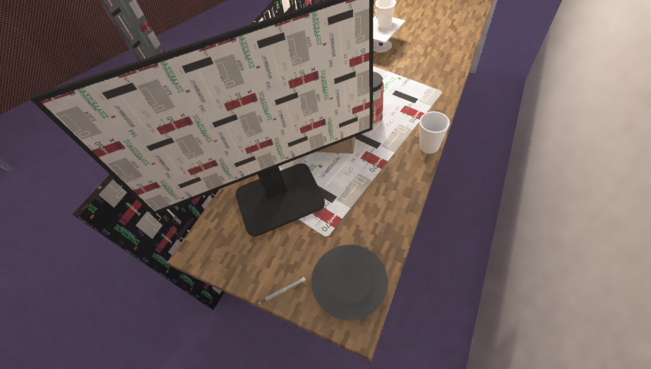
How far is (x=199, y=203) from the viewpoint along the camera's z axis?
1.187 meters

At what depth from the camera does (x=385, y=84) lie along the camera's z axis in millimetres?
1153

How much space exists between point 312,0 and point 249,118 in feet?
3.449

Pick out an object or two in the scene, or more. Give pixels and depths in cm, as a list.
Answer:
- monitor (230, 112): 65.7 cm
- cup (433, 124): 95.4 cm
- plate (349, 282): 78.2 cm

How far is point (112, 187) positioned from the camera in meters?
0.855

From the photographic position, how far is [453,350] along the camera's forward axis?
1296 mm

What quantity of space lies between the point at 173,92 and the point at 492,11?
186.3 cm

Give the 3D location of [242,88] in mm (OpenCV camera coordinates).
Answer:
(-152, -178, 626)

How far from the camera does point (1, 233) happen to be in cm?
184.3

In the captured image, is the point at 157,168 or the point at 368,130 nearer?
the point at 157,168

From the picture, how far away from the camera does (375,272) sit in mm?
783

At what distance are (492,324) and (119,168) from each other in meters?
1.133

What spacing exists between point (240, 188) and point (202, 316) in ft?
2.666

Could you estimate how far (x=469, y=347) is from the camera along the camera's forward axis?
129.4 cm

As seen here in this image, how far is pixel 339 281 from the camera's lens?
786 mm

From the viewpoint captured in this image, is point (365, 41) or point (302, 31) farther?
point (365, 41)

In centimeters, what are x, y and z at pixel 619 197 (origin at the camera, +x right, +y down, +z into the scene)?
(48.4, 2.2, 56.1)
